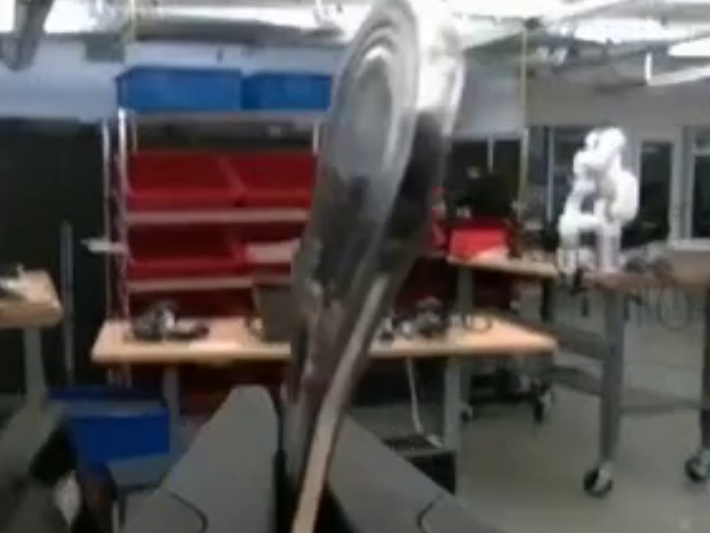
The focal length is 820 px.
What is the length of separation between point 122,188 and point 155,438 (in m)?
1.435

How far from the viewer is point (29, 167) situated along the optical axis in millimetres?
4154

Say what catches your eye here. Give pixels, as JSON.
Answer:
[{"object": "spoon", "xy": [355, 203]}]

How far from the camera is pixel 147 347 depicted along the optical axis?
310.4cm

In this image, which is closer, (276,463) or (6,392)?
(276,463)

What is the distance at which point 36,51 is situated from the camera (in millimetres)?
4615

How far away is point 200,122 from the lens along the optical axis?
4008 mm

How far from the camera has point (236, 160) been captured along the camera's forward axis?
13.577ft

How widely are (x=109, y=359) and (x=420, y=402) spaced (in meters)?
1.390

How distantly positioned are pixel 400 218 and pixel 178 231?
12.960 ft

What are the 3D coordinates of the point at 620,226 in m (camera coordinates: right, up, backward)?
(1.087, 0.169, -3.745)

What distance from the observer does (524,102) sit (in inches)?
212.96

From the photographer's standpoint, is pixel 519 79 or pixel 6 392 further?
pixel 519 79

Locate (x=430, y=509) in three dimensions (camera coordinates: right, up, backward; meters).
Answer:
(0.006, -0.022, -0.075)

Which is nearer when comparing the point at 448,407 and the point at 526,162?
the point at 448,407

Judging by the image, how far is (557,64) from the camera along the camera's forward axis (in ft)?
17.939

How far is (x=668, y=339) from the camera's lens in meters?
5.481

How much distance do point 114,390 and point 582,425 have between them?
274.9 cm
